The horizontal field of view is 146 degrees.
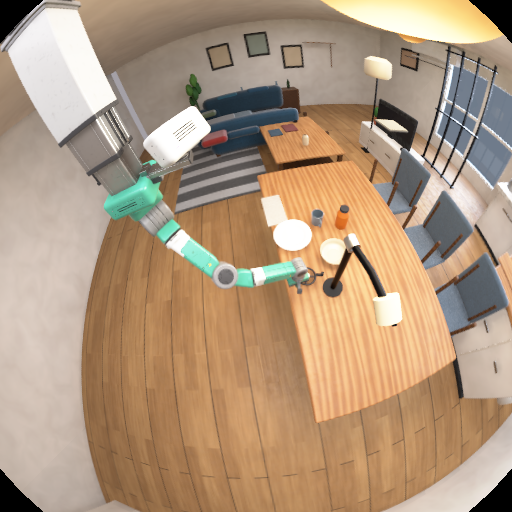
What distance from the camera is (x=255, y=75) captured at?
3.665 m

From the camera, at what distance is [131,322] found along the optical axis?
2.026 meters

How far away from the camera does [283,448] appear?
45.74 inches

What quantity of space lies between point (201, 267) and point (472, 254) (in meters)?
3.364

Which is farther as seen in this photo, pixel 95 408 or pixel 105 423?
pixel 95 408

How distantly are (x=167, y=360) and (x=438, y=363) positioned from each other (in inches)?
90.67

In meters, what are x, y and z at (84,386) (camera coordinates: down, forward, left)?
(1.794, 1.604, 2.358)

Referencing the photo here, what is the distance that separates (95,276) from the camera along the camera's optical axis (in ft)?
8.290

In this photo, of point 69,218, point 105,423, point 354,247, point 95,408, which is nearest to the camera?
point 354,247

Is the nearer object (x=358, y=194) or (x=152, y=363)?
(x=358, y=194)

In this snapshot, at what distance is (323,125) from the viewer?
3660 millimetres

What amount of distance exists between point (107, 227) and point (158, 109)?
352.0 centimetres

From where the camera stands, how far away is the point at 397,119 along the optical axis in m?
2.012

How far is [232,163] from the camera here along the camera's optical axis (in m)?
3.236

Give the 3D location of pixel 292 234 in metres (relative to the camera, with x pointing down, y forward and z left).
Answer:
(-0.148, 1.358, -0.251)

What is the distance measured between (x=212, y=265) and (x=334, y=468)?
204.9 centimetres

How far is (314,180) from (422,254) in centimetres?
120.5

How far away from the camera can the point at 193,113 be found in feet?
1.400

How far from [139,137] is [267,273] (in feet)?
20.345

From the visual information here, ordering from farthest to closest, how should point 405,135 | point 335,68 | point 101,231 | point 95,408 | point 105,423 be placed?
point 335,68
point 101,231
point 405,135
point 95,408
point 105,423

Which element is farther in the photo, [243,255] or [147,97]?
[147,97]

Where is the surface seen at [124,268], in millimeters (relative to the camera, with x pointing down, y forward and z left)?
(182, 2479, 1910)

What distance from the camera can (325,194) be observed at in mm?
1512
